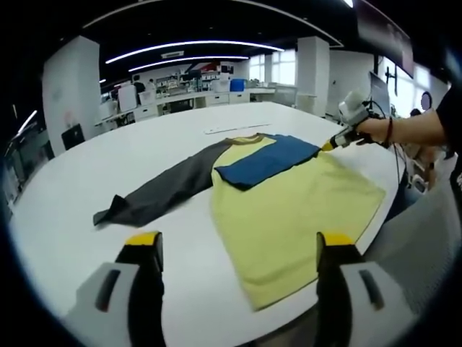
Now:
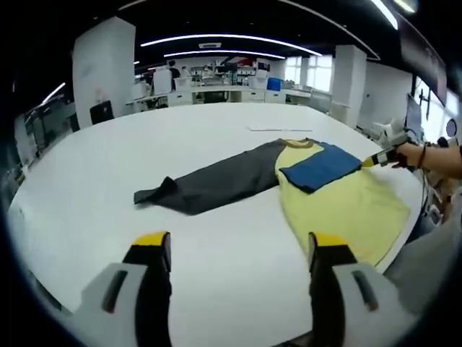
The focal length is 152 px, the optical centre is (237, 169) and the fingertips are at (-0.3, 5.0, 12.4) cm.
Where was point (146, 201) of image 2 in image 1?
[103, 220]
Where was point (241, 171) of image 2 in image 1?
[180, 177]
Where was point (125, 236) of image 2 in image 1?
[88, 257]
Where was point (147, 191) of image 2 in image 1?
[103, 211]
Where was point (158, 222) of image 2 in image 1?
[113, 238]
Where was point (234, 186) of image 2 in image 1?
[172, 193]
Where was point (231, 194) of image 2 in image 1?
[169, 201]
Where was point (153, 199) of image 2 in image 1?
[108, 218]
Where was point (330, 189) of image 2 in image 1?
[274, 181]
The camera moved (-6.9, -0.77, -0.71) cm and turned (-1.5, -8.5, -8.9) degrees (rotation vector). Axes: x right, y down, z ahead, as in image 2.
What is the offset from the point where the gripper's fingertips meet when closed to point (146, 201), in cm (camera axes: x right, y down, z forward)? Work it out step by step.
Match in image 1: (103, 220)
Lens distortion: too large to triangulate
Depth by eye ≈ 24.4 cm
Right of the camera ≈ -17.1 cm
Down from the camera ≈ 5.9 cm
From the fingertips = (right, down, depth) − fingertips = (-17.1, 5.9, 24.4) − (-0.3, 5.0, 12.4) = (-16.8, 0.9, 12.0) cm
Would closing now pinch that exact spot? no
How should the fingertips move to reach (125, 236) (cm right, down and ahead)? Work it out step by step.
Match in image 1: (88, 257)
Lens distortion: too large to triangulate
Depth by eye ≈ 17.9 cm
Right of the camera ≈ -18.2 cm
Down from the camera ≈ 10.9 cm
From the fingertips = (right, down, depth) − fingertips = (-18.2, 10.9, 17.9) − (-0.3, 5.0, 12.4) = (-17.9, 5.9, 5.5) cm
Would closing now pinch that exact spot? no
